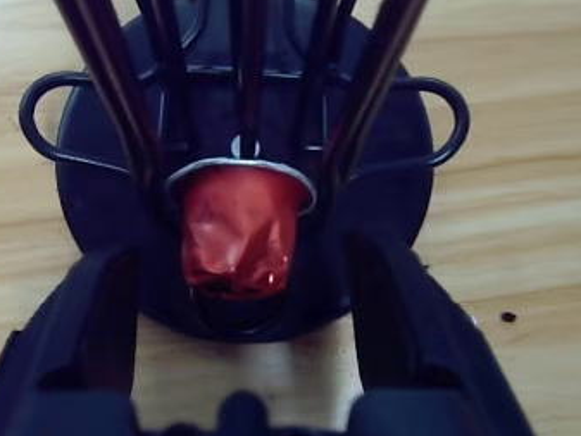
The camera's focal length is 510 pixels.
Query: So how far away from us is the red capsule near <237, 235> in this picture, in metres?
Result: ~0.109 metres
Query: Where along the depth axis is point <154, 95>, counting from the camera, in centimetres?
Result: ~15.5 centimetres
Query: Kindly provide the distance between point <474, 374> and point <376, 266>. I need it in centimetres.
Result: ~3.3 centimetres
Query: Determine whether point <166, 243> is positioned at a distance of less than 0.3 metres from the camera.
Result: yes
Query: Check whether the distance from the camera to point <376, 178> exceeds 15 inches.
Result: no
